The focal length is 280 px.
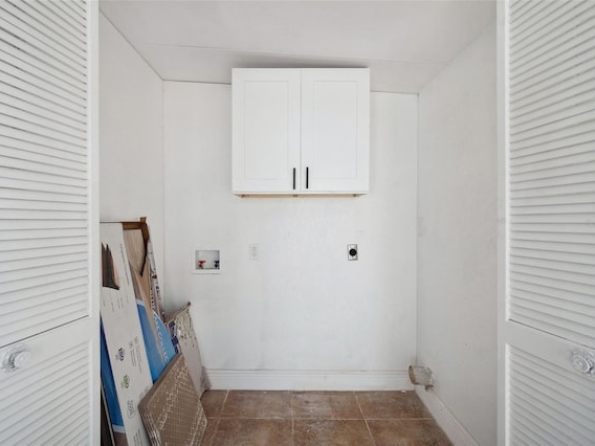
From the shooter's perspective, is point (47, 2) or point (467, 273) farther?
point (467, 273)

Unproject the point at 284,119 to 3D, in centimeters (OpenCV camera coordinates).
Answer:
(-10, -73, 195)

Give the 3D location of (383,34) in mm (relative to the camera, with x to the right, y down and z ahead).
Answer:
(512, -1129, 1672)

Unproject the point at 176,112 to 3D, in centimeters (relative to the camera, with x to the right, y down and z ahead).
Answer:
(-101, -92, 226)

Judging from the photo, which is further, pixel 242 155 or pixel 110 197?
pixel 242 155

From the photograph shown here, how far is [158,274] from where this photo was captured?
2176mm

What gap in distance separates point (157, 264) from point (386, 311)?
1.93 m

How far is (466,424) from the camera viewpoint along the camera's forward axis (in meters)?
1.73

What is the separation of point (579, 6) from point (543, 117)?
0.30 metres

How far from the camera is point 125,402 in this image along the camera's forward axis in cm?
130

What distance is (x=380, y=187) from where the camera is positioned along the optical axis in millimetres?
2402

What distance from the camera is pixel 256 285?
2336 mm

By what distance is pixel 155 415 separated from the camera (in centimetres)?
141

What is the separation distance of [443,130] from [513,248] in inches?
51.3

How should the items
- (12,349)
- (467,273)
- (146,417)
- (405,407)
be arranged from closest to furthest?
(12,349) → (146,417) → (467,273) → (405,407)

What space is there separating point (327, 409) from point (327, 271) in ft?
3.38

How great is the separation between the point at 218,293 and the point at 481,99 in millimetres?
2282

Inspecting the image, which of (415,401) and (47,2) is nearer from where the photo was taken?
(47,2)

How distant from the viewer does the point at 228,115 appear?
7.50 feet

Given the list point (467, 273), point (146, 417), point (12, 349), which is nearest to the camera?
point (12, 349)

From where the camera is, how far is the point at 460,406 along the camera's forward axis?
5.88 ft

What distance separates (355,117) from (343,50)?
43 cm

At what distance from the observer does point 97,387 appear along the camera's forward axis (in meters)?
0.98
